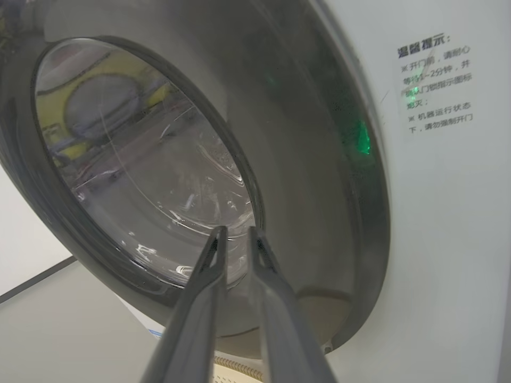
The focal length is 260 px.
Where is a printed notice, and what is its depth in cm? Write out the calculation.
Location: (436, 80)
Opposite edges: (430, 36), (442, 129)
Apparent span = √((442 - 430)² + (129 - 36)²) = 94 px
Physical span ≈ 4.0 cm
Distance = focal length · physical span / apparent span = 260 · 4.0 / 94 = 11.1 cm
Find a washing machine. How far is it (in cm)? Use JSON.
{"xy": [377, 91], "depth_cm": 11.8}
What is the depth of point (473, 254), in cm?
13.6
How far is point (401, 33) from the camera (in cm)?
10.7
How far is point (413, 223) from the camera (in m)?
0.145
